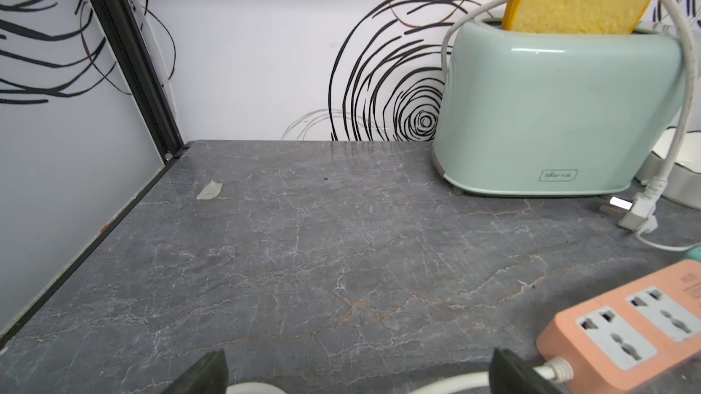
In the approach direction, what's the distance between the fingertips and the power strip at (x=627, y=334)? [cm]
6.8 centimetres
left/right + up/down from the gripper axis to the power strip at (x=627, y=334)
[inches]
Right by 7.1 inches; down by 2.7 inches
